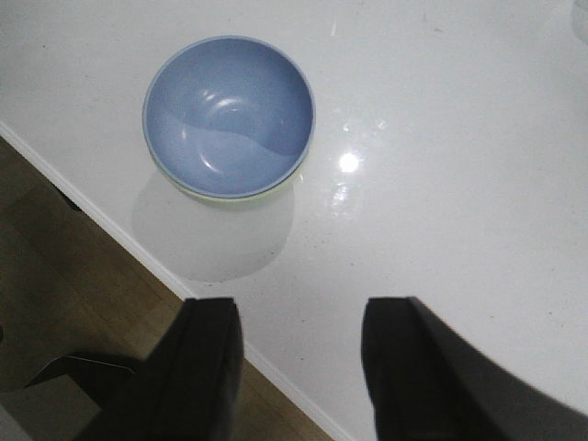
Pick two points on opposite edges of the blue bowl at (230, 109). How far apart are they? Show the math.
Physical span ~ 13.4 cm
Edges: (142, 117), (312, 117)
Apparent span = 312 - 142 = 170 px
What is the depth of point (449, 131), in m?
0.451
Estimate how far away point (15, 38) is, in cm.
47.2
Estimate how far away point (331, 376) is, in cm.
34.7
